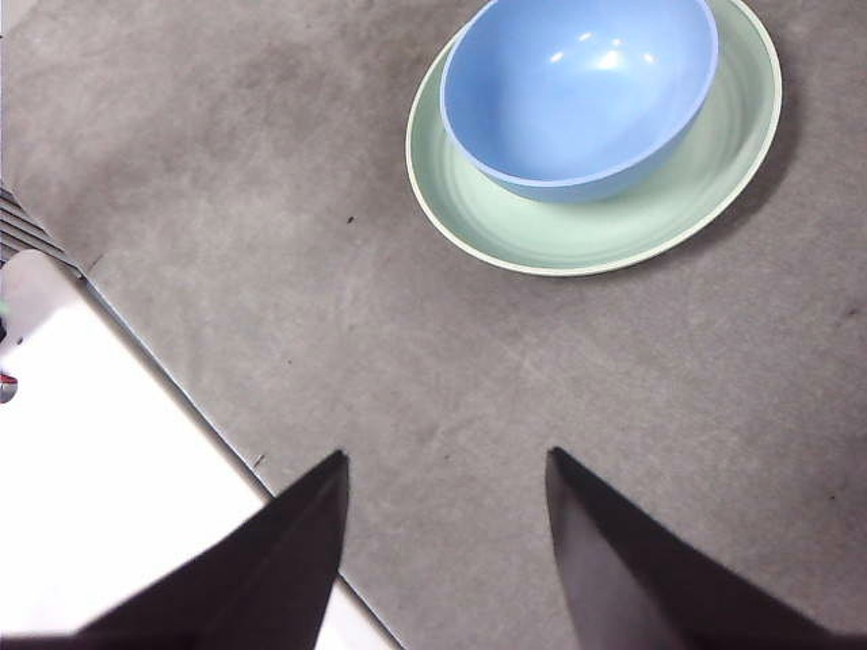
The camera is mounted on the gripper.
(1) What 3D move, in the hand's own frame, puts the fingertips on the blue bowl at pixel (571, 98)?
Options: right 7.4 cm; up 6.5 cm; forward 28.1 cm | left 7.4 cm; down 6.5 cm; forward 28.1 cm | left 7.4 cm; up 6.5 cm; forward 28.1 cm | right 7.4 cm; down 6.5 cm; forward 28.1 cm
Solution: right 7.4 cm; up 6.5 cm; forward 28.1 cm
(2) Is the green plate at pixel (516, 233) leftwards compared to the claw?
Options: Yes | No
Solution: No
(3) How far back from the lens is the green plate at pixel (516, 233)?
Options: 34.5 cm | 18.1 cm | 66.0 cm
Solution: 34.5 cm
